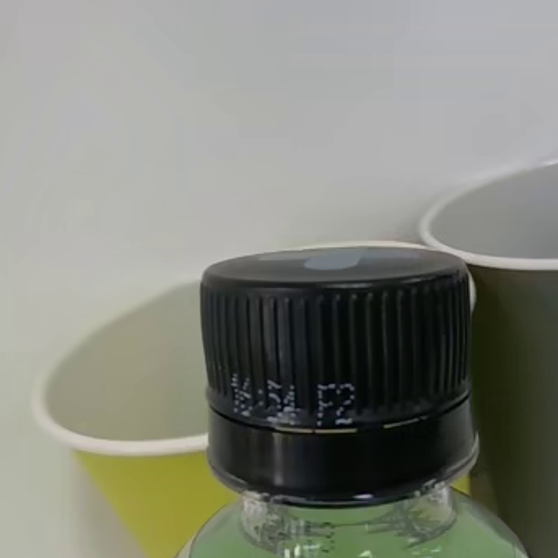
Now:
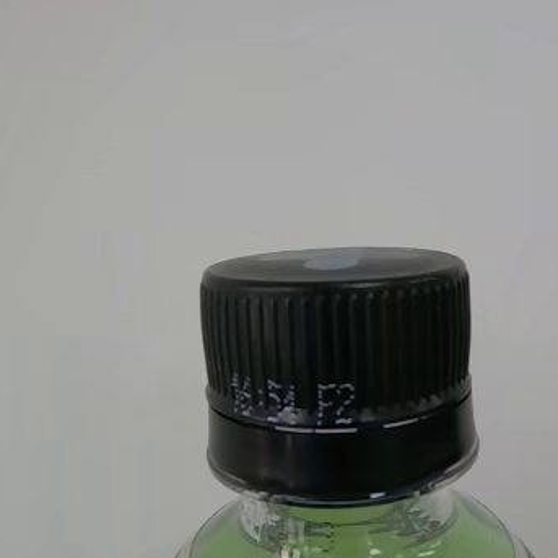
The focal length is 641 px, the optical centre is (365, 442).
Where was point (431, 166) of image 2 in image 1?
out of view
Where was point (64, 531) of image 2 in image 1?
out of view
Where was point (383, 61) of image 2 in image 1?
out of view
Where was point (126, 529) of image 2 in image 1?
out of view
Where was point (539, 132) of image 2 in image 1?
out of view
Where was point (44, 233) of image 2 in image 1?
out of view
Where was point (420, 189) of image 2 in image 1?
out of view
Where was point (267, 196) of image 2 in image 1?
out of view
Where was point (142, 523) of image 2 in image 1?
out of view
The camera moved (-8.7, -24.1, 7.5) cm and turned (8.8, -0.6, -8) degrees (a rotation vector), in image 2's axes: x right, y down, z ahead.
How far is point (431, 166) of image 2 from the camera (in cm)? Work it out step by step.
Match in image 1: out of view, so can't triangulate
Depth ~ 22.1 cm
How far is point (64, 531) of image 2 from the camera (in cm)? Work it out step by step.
Match in image 1: out of view, so can't triangulate
Depth ~ 22.7 cm
